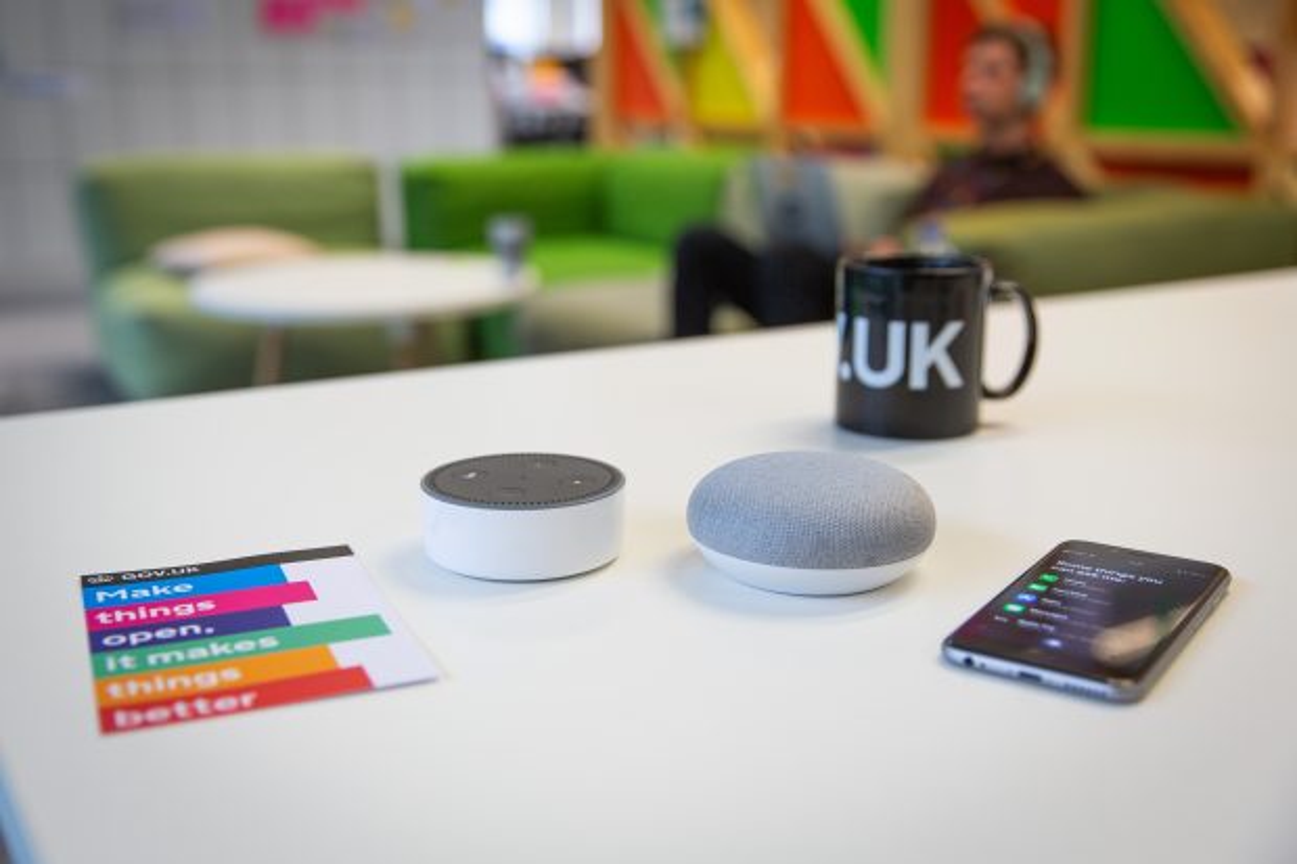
From the viewpoint of this photo, the black mug is 100.8 centimetres away.
From the viewpoint of this photo, the printed card is 85.8 centimetres away.
From the viewpoint of this photo, the smartphone is 86.3 centimetres away.
From the viewpoint of this photo, the spot at pixel (969, 375) is 101.9 centimetres away.
